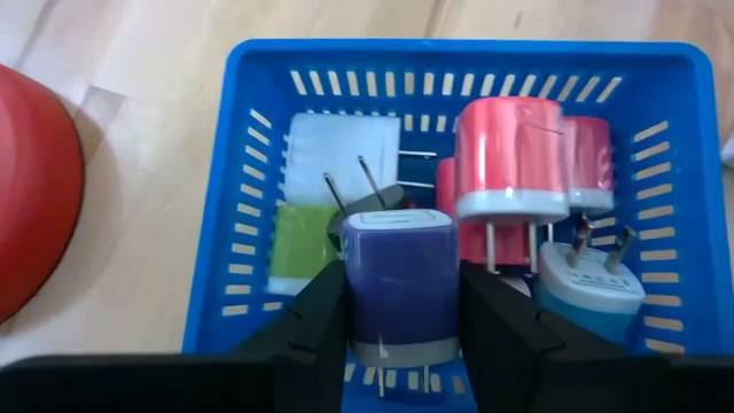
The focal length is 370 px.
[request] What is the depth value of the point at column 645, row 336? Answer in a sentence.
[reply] That's 11.3 cm.
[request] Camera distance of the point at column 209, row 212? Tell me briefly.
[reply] Roughly 11.1 cm.
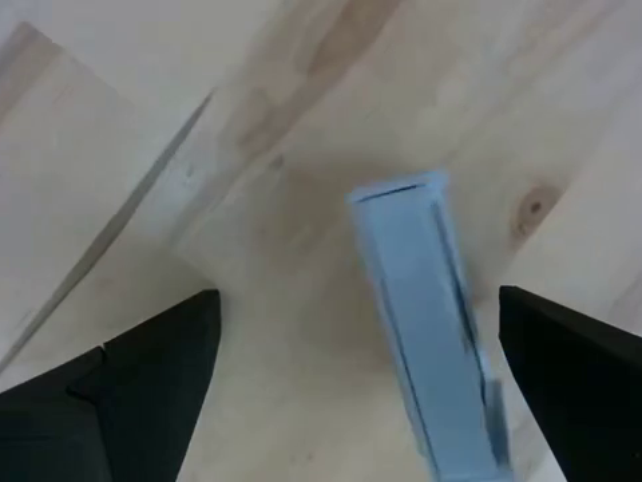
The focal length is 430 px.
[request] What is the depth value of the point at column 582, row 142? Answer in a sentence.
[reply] That's 11.0 cm.
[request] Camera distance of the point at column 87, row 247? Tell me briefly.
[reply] Roughly 10.2 cm.
